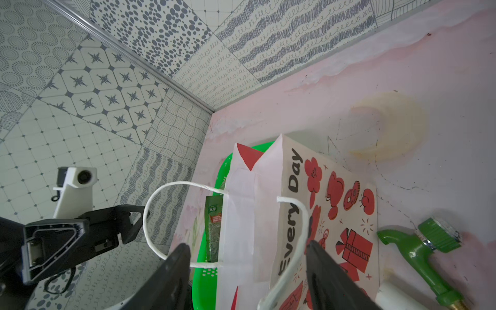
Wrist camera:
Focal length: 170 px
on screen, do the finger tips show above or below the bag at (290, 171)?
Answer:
Below.
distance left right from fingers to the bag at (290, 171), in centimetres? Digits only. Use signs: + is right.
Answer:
+4.3
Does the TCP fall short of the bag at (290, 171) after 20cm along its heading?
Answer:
No.
